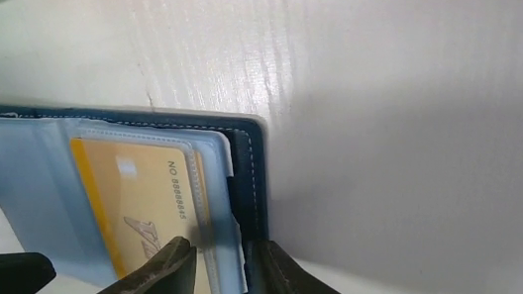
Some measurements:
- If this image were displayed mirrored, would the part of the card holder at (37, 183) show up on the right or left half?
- right
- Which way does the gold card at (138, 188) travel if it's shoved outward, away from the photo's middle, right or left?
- left
